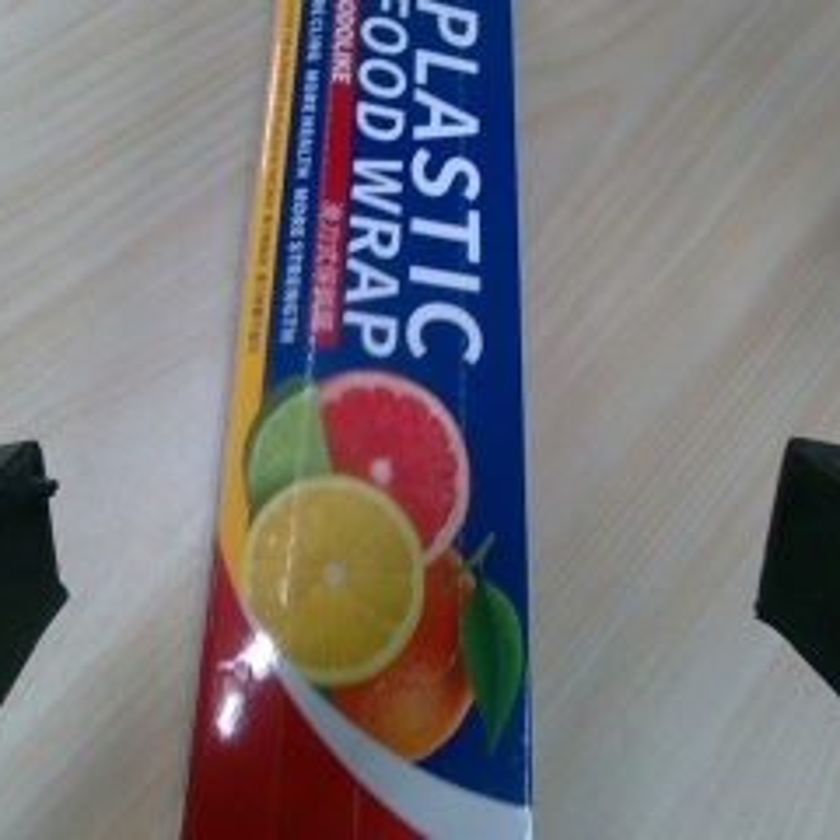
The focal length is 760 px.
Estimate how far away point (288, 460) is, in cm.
12.2
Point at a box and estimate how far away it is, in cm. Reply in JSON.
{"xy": [362, 715], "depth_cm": 11.1}
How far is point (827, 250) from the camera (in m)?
0.23
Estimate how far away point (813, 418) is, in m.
0.21
